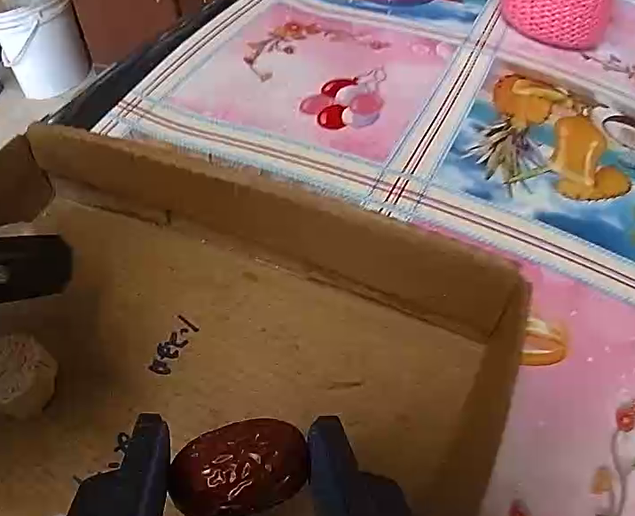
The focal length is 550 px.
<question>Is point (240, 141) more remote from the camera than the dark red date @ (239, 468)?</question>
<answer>Yes.</answer>
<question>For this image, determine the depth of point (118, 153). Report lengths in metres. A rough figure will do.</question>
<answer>About 0.19 metres.</answer>
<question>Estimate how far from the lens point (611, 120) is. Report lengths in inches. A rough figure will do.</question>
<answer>About 10 inches.</answer>
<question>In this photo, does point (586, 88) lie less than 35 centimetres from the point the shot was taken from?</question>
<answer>Yes.</answer>
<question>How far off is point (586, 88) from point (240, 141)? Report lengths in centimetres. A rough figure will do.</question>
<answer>About 20 centimetres.</answer>
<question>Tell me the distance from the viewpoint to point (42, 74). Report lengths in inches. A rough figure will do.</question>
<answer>About 62 inches.</answer>
